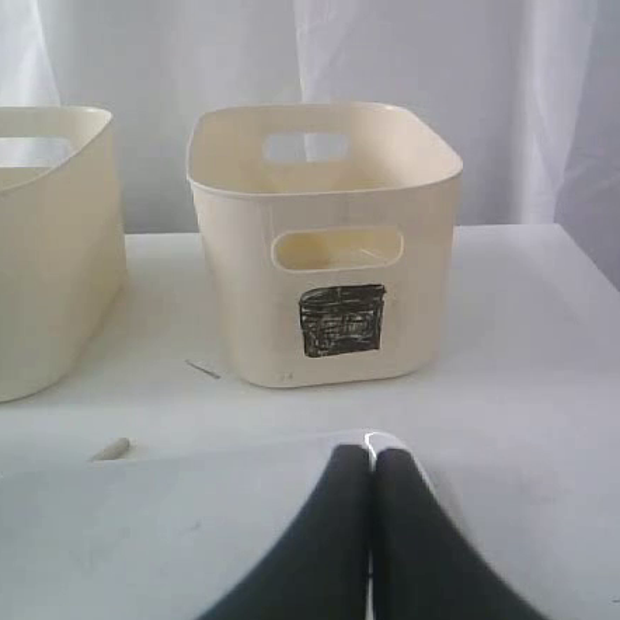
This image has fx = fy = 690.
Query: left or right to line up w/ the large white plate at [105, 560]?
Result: Left.
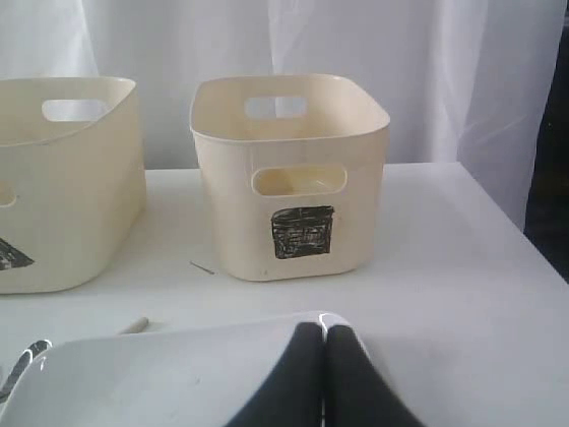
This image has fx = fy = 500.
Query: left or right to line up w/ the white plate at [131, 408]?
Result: Left.
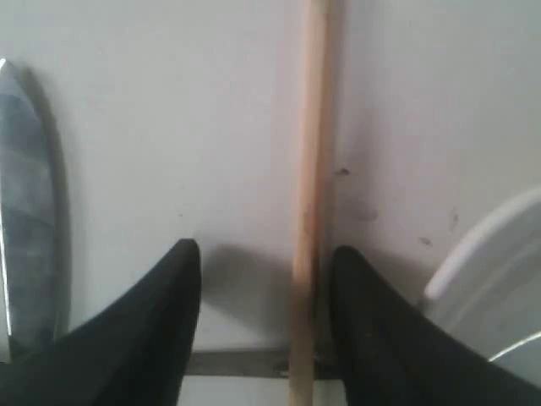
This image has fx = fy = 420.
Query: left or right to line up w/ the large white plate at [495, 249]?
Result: Right.
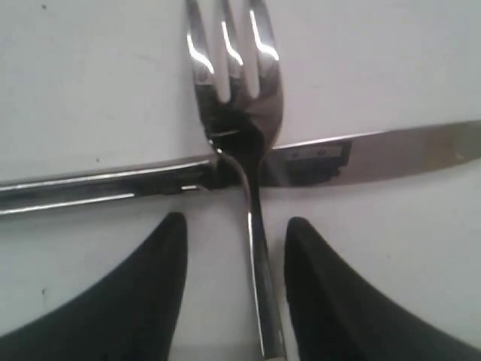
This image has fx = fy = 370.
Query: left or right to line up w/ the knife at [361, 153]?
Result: Right.
